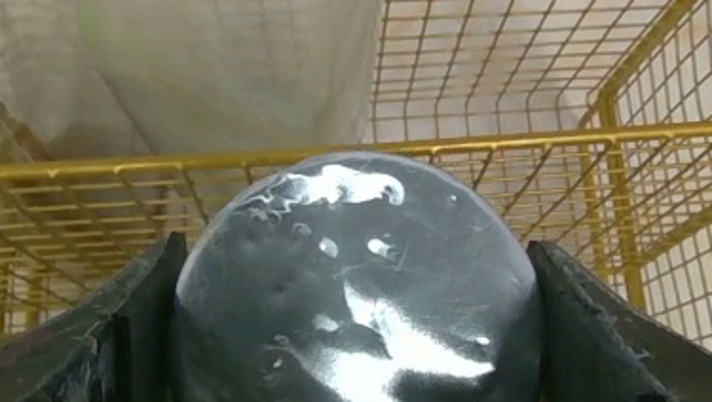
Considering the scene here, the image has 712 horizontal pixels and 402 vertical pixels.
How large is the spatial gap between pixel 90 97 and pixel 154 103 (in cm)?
2.9

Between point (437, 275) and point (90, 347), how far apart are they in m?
0.049

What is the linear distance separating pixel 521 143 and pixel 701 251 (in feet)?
0.762

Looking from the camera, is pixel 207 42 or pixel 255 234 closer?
pixel 255 234

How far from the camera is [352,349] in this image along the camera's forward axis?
117 millimetres

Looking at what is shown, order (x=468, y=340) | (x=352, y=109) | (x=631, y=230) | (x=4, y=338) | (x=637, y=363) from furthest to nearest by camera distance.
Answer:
(x=631, y=230), (x=4, y=338), (x=352, y=109), (x=468, y=340), (x=637, y=363)

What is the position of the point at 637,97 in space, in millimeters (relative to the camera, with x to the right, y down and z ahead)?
(132, -49, 378)

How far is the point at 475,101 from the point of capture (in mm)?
387

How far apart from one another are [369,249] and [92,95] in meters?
0.097

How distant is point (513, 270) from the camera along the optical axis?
12.1cm

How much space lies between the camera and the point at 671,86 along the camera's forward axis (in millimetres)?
384

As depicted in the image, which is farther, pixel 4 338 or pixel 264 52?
pixel 4 338

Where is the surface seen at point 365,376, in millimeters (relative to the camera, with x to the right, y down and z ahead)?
(1, 24, 116)

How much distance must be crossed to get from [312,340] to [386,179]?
0.086 ft

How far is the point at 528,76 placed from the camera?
390 millimetres

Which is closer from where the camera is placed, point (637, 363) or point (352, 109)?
point (637, 363)

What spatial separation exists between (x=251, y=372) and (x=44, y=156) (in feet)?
0.328

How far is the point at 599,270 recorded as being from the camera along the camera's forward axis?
1.206ft

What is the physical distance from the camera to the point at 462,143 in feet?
0.570

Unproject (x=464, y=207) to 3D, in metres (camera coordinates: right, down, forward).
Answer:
(0.016, 0.001, 0.124)

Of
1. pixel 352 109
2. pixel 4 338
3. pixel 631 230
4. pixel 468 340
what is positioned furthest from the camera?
pixel 631 230

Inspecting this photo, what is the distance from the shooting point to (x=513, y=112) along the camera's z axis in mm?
386

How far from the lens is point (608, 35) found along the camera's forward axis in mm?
395
